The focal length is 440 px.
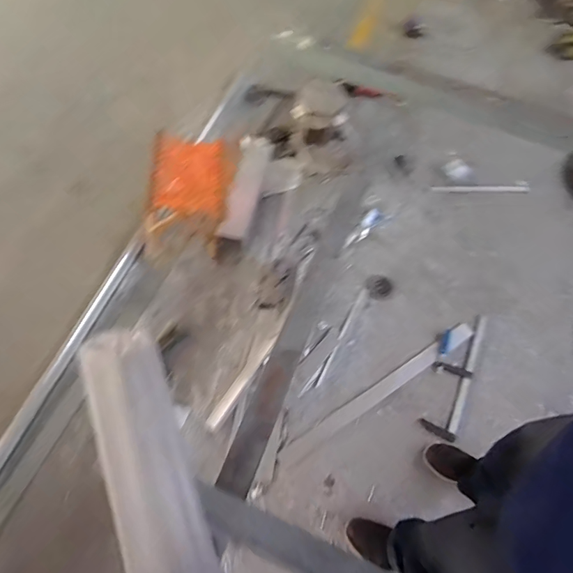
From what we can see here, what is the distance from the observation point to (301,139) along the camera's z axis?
6.154ft

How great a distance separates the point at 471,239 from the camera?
1.886 m

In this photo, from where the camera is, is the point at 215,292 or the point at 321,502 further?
the point at 215,292

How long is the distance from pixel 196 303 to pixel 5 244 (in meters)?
1.126

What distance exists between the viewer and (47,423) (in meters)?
1.449

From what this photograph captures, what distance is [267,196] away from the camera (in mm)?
1804

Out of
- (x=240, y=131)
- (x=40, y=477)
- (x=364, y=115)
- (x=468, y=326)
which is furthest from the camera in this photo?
(x=364, y=115)

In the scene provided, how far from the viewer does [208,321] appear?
1.556 metres

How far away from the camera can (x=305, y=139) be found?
1864 mm

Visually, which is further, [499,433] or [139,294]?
[139,294]

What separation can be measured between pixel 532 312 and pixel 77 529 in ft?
5.551

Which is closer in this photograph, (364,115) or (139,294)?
(139,294)

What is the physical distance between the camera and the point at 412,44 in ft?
7.645

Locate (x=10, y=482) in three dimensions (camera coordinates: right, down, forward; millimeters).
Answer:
(-811, 574, 1292)

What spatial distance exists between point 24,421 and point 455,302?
155.7 cm

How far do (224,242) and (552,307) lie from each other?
1.296 meters

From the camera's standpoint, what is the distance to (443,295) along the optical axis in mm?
1689

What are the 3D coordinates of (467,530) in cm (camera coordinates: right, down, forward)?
(27.4, 37.0, 66.6)

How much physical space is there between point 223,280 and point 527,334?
1.128m

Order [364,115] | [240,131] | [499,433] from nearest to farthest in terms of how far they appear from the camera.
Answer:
1. [499,433]
2. [240,131]
3. [364,115]

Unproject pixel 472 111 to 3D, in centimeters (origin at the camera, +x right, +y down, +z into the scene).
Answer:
(69.3, -64.9, 163.7)

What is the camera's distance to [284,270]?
1612 millimetres

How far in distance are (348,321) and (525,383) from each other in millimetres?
641
